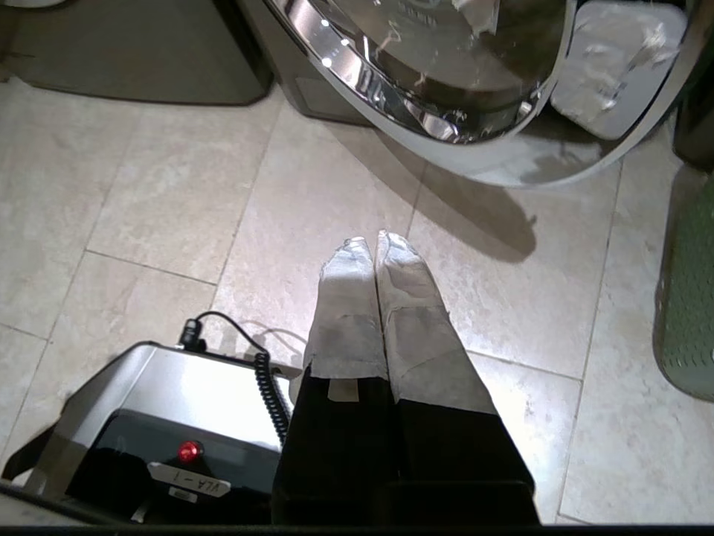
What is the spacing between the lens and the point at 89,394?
2.186 ft

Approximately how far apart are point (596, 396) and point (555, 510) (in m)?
0.18

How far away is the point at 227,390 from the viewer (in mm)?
632

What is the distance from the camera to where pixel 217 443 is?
616 mm

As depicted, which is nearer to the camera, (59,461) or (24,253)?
(59,461)

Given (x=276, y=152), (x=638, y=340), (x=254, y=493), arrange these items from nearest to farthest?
(x=254, y=493) < (x=638, y=340) < (x=276, y=152)

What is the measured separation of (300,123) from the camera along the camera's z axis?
3.327 feet

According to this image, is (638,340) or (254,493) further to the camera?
(638,340)

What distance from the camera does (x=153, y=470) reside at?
622mm

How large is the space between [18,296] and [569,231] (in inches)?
44.68

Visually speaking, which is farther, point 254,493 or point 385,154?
point 385,154

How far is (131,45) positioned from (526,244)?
0.81 m

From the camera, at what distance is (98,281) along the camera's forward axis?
1.01 m

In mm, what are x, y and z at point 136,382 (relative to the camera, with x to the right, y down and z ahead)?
(-304, 158, 658)

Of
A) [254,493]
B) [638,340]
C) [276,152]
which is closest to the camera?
[254,493]

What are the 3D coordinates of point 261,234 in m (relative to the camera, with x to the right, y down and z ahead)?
(-0.189, -0.065, 0.962)

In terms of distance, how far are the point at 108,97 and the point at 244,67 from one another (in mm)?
427

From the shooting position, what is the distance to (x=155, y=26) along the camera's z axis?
0.83m

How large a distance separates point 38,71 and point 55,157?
19.7 centimetres

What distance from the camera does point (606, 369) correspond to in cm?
77.3

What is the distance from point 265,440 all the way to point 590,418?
49.5 centimetres

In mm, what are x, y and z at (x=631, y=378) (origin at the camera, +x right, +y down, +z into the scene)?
(420, 170, 764)

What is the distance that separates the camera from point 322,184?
96.3 centimetres
